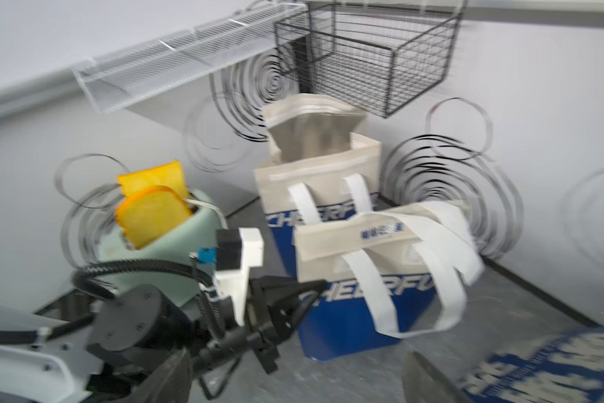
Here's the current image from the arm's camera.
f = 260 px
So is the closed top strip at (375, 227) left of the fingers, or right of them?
right
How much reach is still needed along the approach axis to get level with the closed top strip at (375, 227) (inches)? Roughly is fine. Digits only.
7
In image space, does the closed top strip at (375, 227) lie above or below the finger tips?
above
